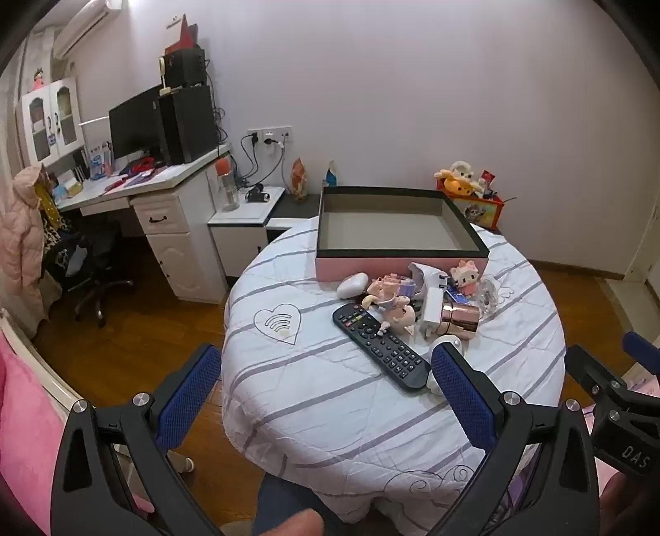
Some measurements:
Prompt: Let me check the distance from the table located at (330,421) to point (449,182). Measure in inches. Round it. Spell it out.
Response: forty-four inches

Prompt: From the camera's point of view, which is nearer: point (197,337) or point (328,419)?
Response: point (328,419)

